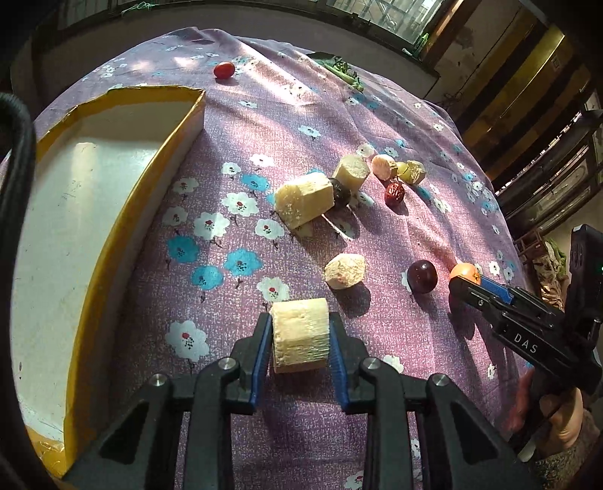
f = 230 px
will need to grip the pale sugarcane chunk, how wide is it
26 mm
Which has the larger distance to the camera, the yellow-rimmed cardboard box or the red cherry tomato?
the red cherry tomato
